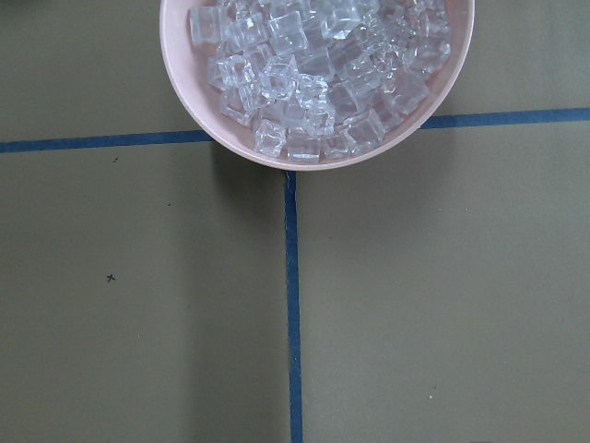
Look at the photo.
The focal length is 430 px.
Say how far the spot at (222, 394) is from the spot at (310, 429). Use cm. around 8.2 cm
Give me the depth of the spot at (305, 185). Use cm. around 37.3 cm
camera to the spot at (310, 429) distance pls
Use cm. around 37.0 cm
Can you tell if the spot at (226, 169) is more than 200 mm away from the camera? yes
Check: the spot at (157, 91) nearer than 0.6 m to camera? yes
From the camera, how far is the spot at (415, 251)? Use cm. around 36.3 cm
